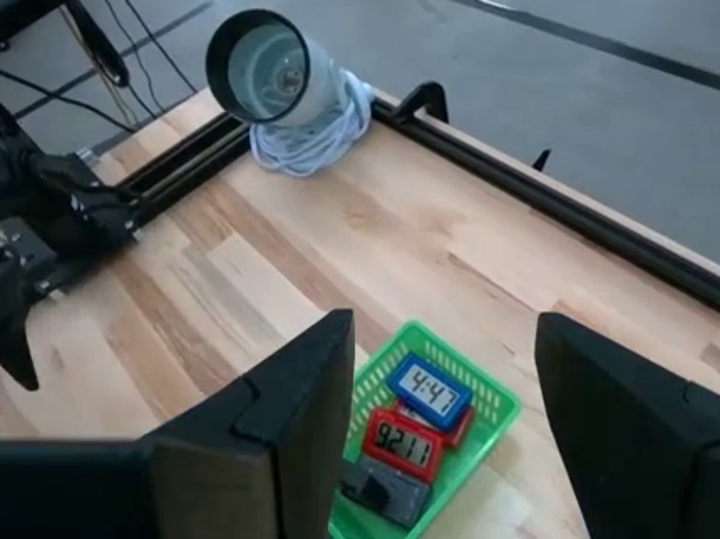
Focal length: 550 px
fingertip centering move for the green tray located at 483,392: Right: 5.4 cm, down: 19.6 cm
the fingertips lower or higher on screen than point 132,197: Lower
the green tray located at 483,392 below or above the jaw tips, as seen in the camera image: Below
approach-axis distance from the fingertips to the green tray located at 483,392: 25.1 cm
